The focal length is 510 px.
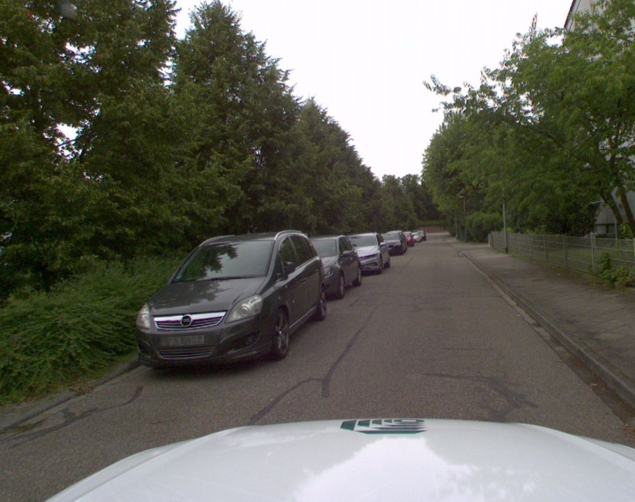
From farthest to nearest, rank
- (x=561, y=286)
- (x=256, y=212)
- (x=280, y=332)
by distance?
(x=256, y=212) > (x=561, y=286) > (x=280, y=332)

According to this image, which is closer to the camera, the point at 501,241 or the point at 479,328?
the point at 479,328

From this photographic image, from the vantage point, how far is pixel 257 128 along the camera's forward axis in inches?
724

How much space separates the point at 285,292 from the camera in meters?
6.84

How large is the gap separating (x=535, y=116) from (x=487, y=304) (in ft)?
22.4

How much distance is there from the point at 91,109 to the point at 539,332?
933 centimetres

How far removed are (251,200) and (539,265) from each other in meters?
10.3

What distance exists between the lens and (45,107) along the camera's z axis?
36.2ft

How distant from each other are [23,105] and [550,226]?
1931 centimetres

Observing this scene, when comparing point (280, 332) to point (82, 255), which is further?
point (82, 255)

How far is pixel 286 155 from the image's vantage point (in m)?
19.9

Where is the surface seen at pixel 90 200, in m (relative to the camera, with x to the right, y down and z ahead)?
(-3.65, -0.83, 8.88)

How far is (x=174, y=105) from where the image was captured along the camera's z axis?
10.0 m

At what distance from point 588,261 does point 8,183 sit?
11673mm

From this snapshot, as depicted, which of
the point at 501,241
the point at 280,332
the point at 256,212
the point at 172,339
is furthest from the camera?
the point at 501,241

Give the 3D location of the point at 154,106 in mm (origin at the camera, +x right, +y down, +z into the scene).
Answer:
(-3530, -3194, 11734)

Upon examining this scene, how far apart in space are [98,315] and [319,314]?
3490 millimetres

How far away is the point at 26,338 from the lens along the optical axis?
6.49m

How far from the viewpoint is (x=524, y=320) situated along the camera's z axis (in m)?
8.00

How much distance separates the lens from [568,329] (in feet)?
21.2

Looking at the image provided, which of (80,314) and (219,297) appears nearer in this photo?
(219,297)

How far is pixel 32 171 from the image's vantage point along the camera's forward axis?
8.84m

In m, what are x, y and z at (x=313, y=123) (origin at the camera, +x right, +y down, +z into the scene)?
(-0.11, -8.22, 33.35)
